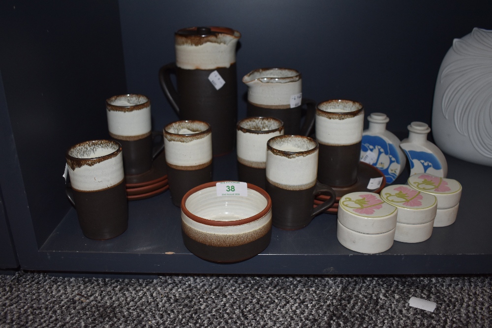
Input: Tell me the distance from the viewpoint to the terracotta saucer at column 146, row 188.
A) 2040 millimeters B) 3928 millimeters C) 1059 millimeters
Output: C) 1059 millimeters
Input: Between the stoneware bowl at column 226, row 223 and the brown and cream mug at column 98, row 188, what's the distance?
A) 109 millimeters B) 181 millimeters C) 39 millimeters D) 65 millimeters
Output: B) 181 millimeters
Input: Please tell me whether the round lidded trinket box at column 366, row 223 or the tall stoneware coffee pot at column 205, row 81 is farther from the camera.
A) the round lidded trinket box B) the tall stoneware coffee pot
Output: B) the tall stoneware coffee pot
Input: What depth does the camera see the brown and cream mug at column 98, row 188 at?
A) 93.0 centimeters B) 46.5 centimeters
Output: A) 93.0 centimeters
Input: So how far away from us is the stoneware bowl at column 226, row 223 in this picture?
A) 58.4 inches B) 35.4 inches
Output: B) 35.4 inches
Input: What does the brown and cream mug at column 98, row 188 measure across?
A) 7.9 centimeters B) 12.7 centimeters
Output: A) 7.9 centimeters
